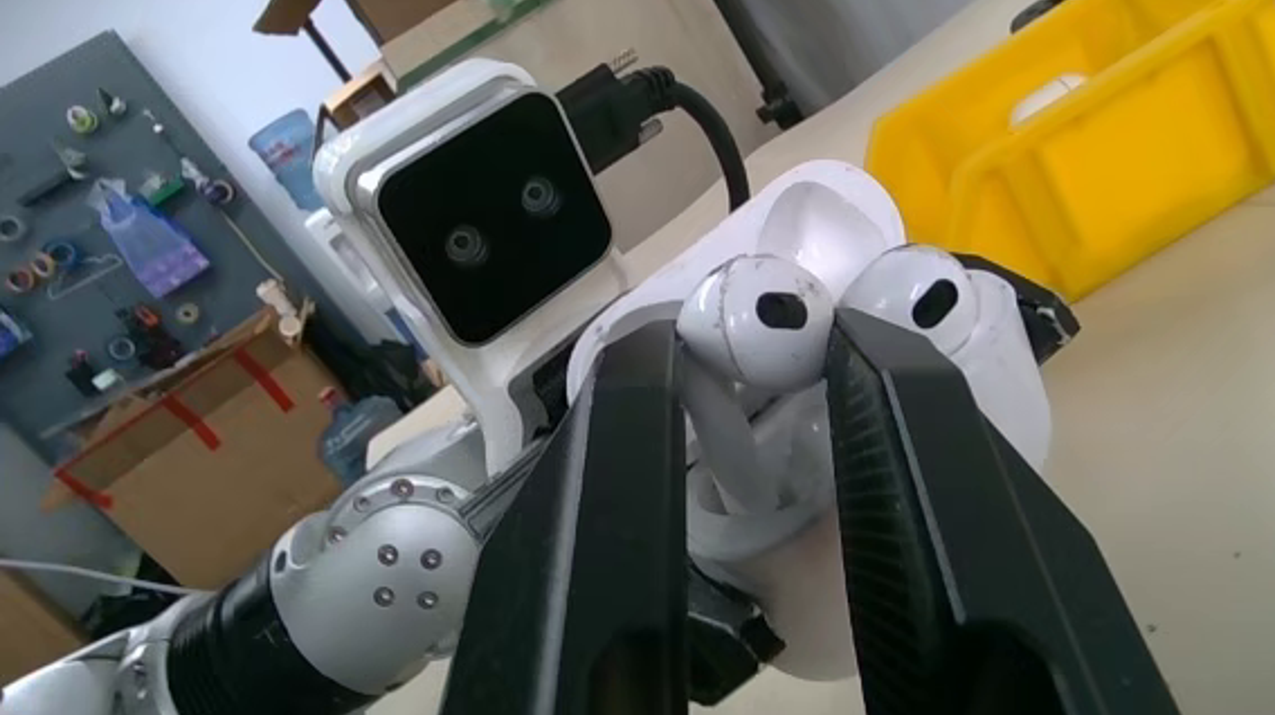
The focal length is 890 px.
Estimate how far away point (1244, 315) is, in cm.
29.9
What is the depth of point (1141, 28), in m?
0.430
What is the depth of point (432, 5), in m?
1.060
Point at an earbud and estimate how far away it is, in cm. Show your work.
Location: (756, 322)
Opposite edges: (687, 302), (827, 337)
Span in pixels = √((827 − 687)² + (337 − 302)²) = 144 px
Actual span ≈ 1.6 cm
Distance from the camera = focal length × actual span ÷ span in pixels = 890 × 1.6 ÷ 144 = 9.9 cm
